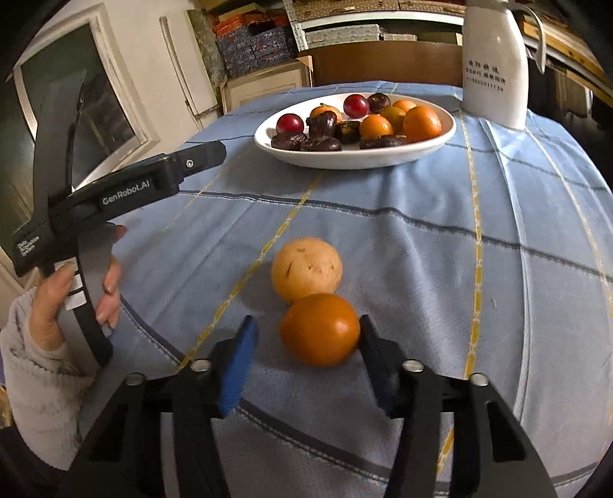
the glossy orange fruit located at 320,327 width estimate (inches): 1.4
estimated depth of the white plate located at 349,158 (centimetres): 18.4
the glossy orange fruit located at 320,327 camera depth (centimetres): 10.1
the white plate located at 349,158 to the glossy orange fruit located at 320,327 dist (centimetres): 14.6
